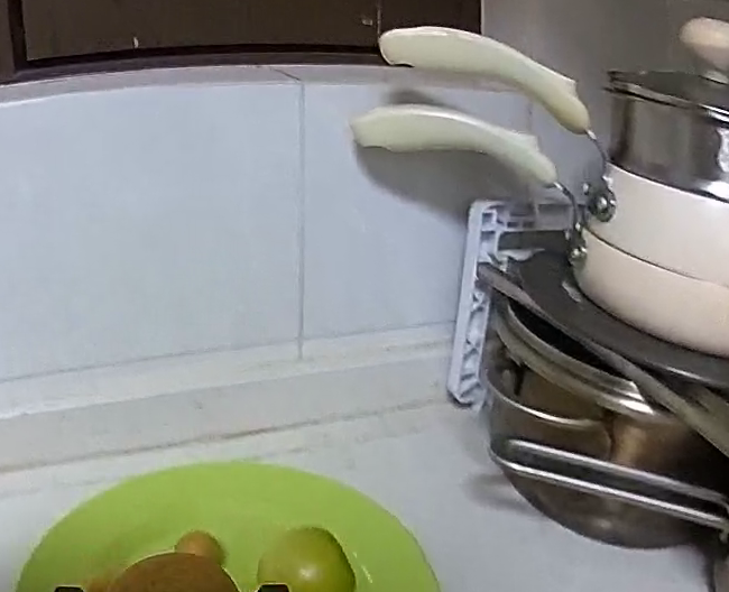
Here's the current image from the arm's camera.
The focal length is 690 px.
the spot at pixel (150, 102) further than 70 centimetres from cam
no
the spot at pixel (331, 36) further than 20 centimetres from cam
yes
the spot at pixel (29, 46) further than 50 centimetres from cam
no
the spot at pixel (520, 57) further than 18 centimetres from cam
yes
